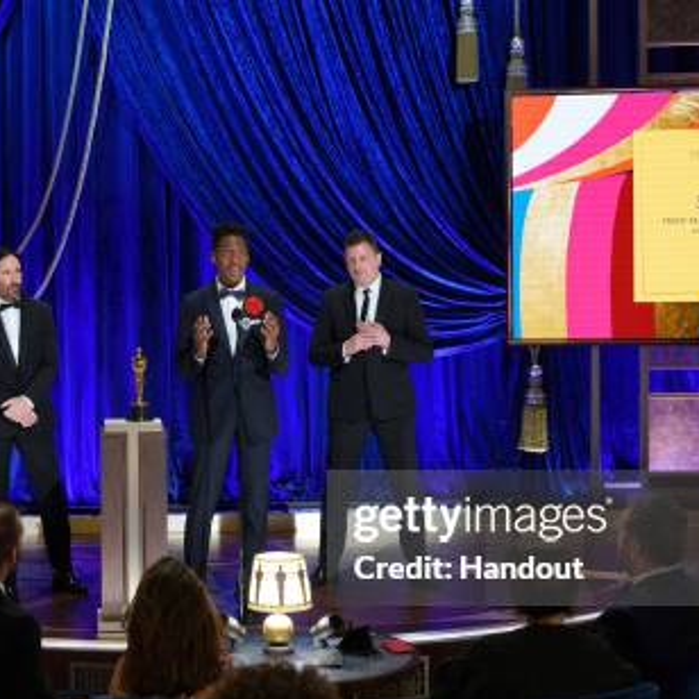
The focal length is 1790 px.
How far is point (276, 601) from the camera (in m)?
4.77
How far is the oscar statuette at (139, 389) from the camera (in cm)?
584.8
